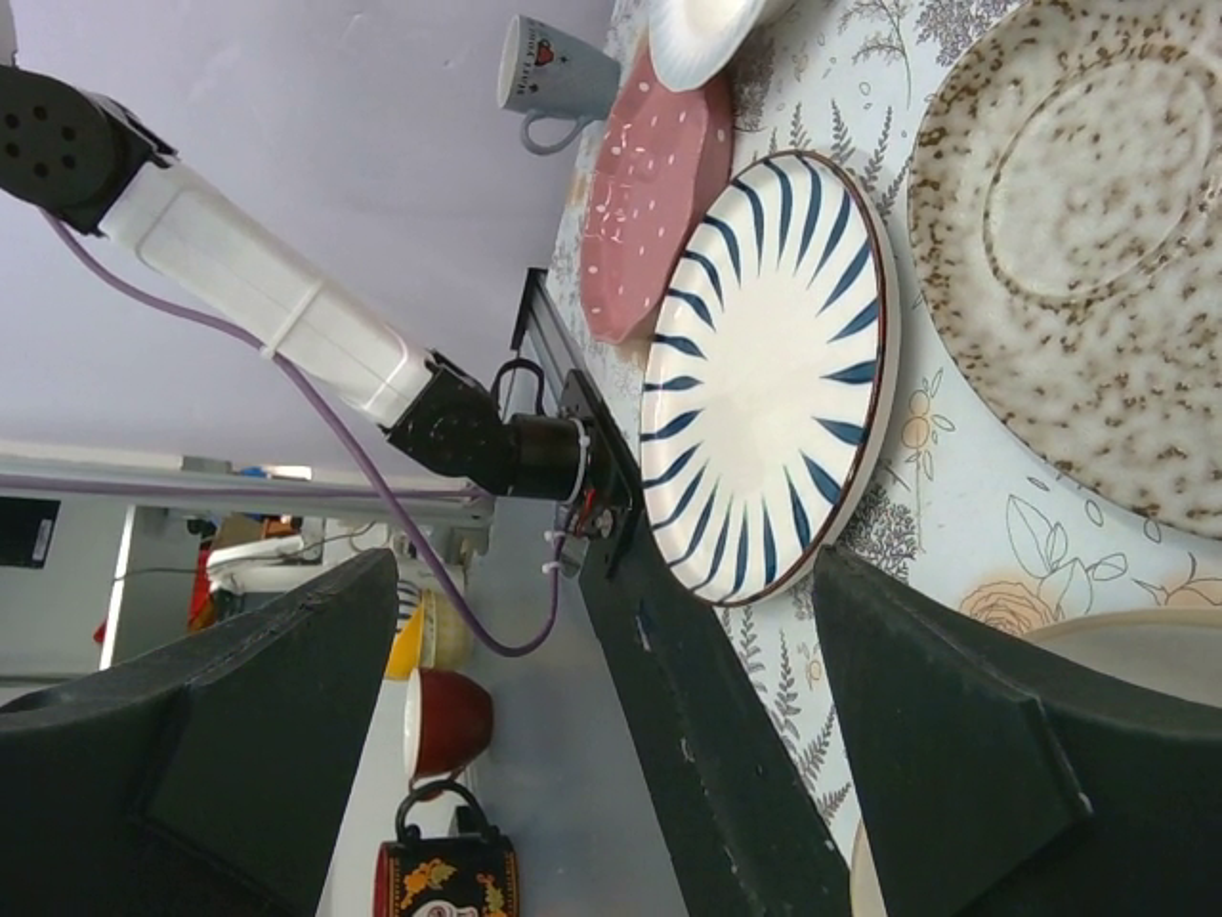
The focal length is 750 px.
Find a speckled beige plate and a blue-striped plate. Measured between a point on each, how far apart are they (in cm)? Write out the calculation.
Speckled beige plate: pixel (1066, 176), depth ≈ 20.5 cm
Blue-striped plate: pixel (770, 377), depth ≈ 33.5 cm
Difference across the image ≈ 6.8 cm
Depth difference = 33.5 − 20.5 = 13.0 cm
Total distance = √(difference across the image² + depth difference²) = √(6.8² + 13.0²) = 14.7 cm
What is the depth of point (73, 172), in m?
0.383
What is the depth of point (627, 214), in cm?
52.5
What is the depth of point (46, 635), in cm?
267.9
